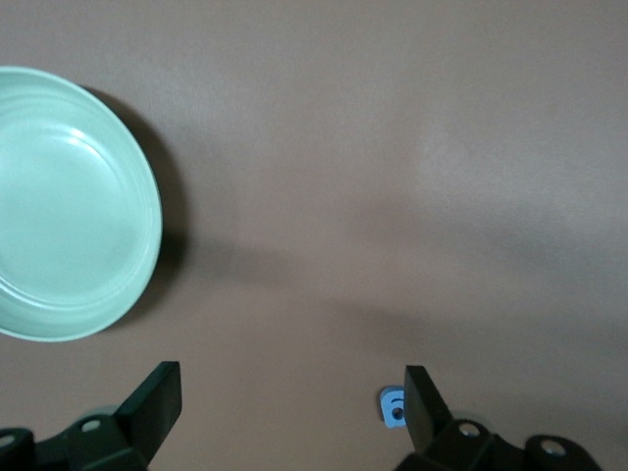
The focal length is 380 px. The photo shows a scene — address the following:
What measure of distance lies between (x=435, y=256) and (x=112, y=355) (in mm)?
279

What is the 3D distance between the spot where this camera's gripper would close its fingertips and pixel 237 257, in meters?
0.151

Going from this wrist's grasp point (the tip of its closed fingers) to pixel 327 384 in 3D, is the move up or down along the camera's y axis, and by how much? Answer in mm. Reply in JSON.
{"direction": "down", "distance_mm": 57}

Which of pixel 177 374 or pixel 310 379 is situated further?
pixel 310 379

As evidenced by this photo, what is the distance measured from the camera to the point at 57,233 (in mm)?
298

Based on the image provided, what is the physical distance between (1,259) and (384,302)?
1.017 ft

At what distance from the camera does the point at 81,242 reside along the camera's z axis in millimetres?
298

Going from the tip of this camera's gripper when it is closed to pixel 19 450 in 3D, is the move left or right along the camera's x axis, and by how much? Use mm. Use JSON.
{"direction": "left", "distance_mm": 64}

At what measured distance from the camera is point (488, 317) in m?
0.297

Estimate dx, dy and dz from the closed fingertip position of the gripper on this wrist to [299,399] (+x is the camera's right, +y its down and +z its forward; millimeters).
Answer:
(-4, 72, 154)

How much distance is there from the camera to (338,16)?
0.262m

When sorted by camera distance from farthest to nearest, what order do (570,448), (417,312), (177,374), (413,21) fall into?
(417,312)
(413,21)
(177,374)
(570,448)

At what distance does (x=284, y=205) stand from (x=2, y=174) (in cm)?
22.0

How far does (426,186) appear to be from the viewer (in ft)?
0.921

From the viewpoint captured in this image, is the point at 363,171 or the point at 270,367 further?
the point at 270,367

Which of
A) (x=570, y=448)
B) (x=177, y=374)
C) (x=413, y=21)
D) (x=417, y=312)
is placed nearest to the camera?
(x=570, y=448)

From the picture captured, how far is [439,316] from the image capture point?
299 mm

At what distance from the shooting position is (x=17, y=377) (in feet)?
1.084

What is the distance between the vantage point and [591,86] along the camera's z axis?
0.262m

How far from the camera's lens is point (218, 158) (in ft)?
0.934

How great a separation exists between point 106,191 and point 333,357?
220 mm

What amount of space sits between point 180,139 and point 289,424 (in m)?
0.249

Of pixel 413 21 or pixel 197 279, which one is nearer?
pixel 413 21

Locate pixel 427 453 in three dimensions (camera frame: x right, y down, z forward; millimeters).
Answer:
(26, 51, 90)

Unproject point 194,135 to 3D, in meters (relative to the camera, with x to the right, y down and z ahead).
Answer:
(-0.091, -0.077, 0.283)

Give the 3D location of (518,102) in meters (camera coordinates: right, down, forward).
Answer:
(0.142, -0.097, 0.267)

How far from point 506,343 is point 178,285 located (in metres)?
0.266
